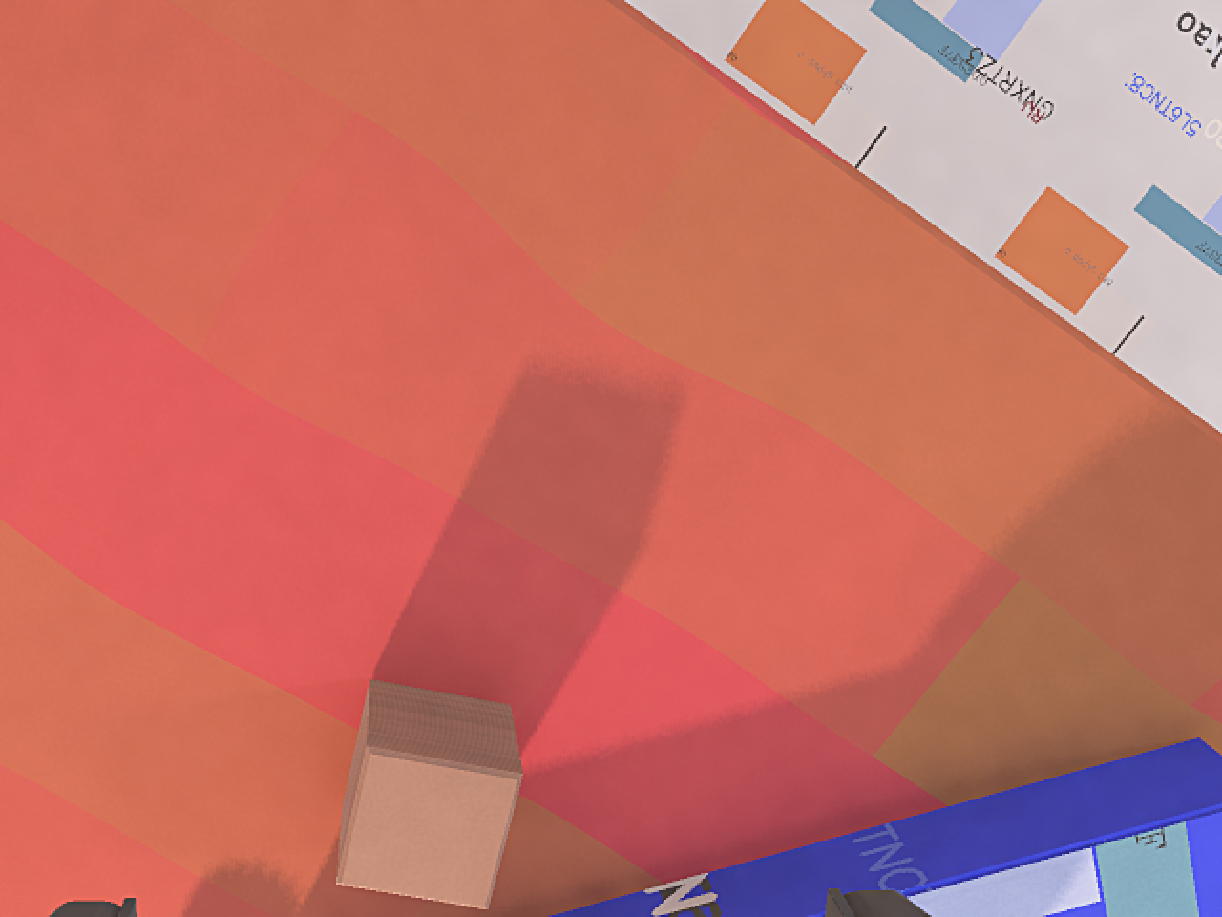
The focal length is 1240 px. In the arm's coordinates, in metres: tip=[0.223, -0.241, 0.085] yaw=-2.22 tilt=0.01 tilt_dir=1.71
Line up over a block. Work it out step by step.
Block: pixel (428, 795)
Where the gripper would land: (448, 572)
Gap right in the picture: about -0.004 m
Gap up in the picture: about -0.031 m
Picture right, in the arm's axes = (cos(yaw), sin(yaw)) = (cos(-2.22), sin(-2.22)) = (-0.605, -0.797)
Picture up, in the arm's axes = (-sin(yaw), cos(yaw)) = (0.797, -0.605)
Move = gap right * picture right + gap up * picture up = -0.004 * (-0.605, -0.797) + (-0.031) * (0.797, -0.605) = (-0.022, 0.022) m
Goal = tip + move = (0.223, -0.241) + (-0.022, 0.022) = (0.201, -0.219) m
Length of the move = sqrt((-0.022)^2 + 0.022^2) = 0.031 m
Lined up already (within 0.02 m)? 0.031 >= 0.02, so no
